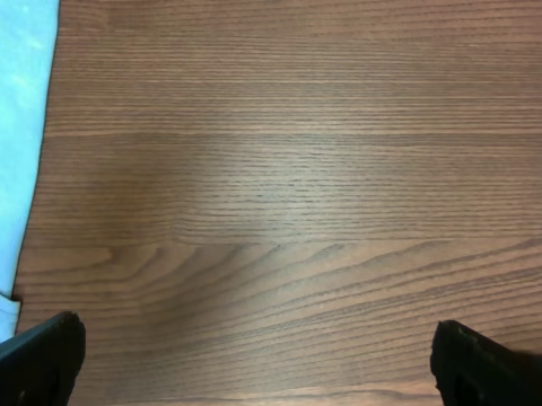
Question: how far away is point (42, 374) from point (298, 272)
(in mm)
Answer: Somewhere around 237 mm.

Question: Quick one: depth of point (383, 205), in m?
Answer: Roughly 0.313 m.

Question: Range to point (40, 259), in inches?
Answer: That's 10.8 in.

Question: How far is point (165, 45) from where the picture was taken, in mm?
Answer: Maybe 290 mm.

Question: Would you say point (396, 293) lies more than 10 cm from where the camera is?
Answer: yes

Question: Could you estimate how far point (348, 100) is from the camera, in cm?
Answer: Its depth is about 31.0 cm.

